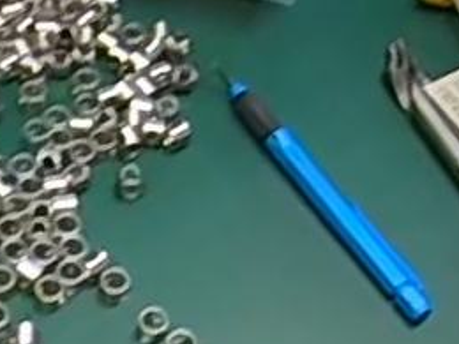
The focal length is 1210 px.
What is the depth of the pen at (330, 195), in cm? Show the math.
Edges: (223, 74), (427, 315)
Actual span across the line of sight: about 11.7 cm
Span in pixels = sqrt((427 - 223)^2 + (315 - 74)^2) = 316 px
Distance from the camera = focal length * actual span / span in pixels = 1210 * 11.7 / 316 = 44.8 cm
